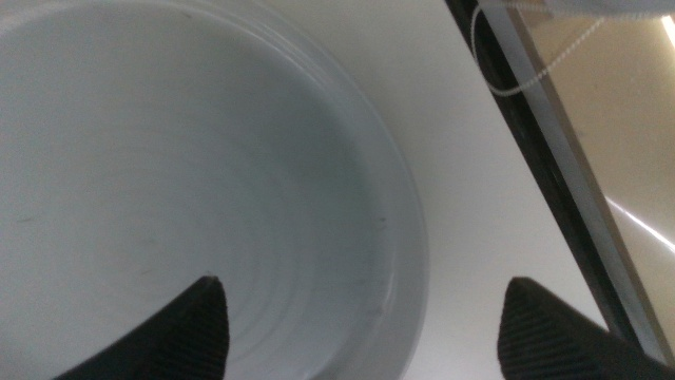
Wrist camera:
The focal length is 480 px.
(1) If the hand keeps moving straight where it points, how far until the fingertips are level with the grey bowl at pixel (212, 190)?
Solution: The grey bowl at pixel (212, 190) is 0.055 m ahead.
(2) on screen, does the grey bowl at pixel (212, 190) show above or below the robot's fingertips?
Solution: The grey bowl at pixel (212, 190) appears above the robot's fingertips in the picture.
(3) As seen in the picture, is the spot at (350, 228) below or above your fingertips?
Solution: In the picture, the spot at (350, 228) is above the fingertips.
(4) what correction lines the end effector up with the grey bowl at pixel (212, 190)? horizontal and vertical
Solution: Approximately 0.049 m to the left and 0.015 m up.
